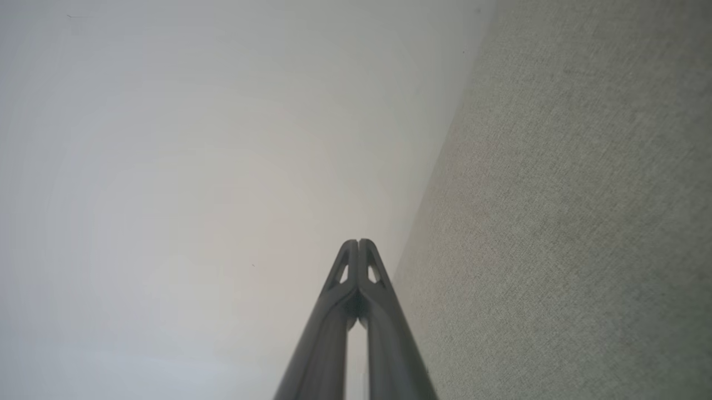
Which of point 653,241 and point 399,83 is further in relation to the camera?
point 399,83

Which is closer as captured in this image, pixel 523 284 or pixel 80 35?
pixel 523 284

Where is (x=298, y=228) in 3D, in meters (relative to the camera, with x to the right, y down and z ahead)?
(-0.138, 0.017, 0.657)

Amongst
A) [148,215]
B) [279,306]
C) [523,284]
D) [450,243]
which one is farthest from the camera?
[279,306]

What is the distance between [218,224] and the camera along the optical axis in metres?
0.634

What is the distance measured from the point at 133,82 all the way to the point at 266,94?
226 millimetres

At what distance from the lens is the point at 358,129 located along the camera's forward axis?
555 millimetres

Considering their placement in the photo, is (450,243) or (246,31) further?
(246,31)

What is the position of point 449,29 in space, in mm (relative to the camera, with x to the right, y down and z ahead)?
(163, -336, 473)

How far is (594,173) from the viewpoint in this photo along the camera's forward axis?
140 mm

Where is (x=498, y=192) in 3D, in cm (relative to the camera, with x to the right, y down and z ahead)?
(11.1, -2.2, 21.4)

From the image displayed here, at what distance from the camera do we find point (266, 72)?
0.502 m

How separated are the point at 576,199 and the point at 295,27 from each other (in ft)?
1.674

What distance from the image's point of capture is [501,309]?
0.624 feet

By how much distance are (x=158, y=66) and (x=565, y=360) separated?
2.164ft

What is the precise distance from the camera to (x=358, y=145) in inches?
22.51

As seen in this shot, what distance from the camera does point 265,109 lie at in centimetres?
53.1

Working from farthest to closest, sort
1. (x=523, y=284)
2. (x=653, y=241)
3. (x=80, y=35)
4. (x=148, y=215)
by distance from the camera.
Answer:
(x=148, y=215) > (x=80, y=35) > (x=523, y=284) > (x=653, y=241)

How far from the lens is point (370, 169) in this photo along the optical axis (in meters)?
0.598

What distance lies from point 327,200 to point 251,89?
0.268 metres

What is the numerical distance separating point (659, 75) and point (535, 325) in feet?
0.457

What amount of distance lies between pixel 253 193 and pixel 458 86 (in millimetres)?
473

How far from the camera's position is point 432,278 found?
1.011 feet
